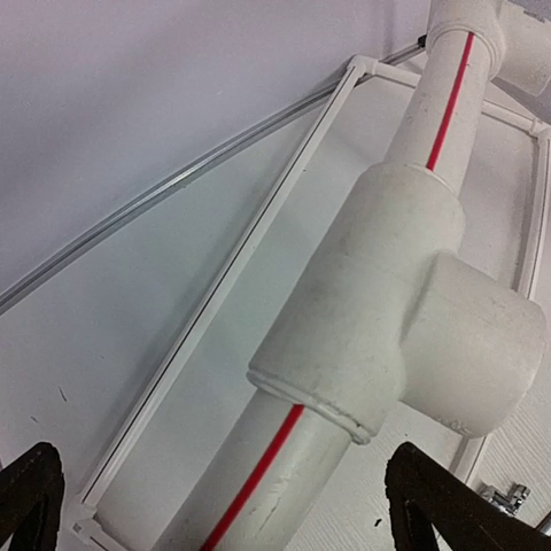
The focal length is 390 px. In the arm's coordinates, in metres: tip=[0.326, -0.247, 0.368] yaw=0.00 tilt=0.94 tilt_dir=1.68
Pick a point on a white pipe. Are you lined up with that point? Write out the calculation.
White pipe: at (255, 494)
Where the gripper would land if lowered vertically: (230, 466)
Gap right in the image ≈ 0.009 m
Gap up in the image ≈ -0.006 m
Image right, in the arm's axes = (cos(yaw), sin(yaw)) = (cos(0.00), sin(0.00)) = (1.000, 0.000)
Image up, in the arm's axes = (-sin(yaw), cos(yaw)) = (0.000, 1.000)
Move = gap right × image right + gap up × image up = 0.009 × (1.000, 0.000) + (-0.006) × (0.000, 1.000) = (0.009, -0.006) m
Goal = tip + move = (0.326, -0.247) + (0.009, -0.006) = (0.335, -0.253) m
Distance to move = √(0.009² + (-0.006)²) = 0.011 m
Lined up (within 0.02 m)? 0.011 < 0.02, so yes
